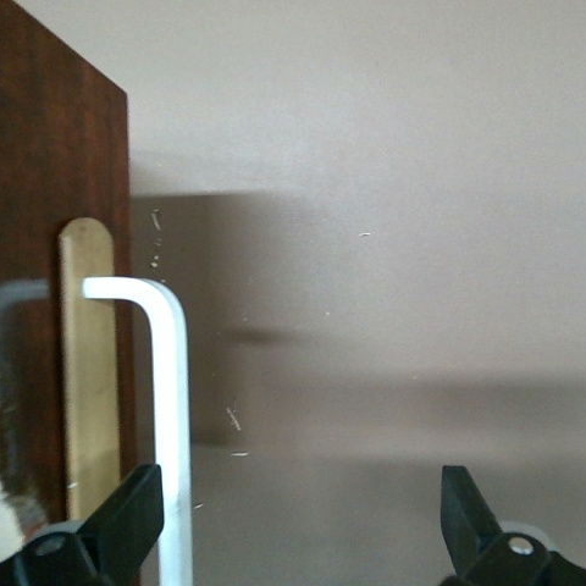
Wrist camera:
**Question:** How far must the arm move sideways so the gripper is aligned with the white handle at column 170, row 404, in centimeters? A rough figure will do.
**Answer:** Around 5 centimeters to the left.

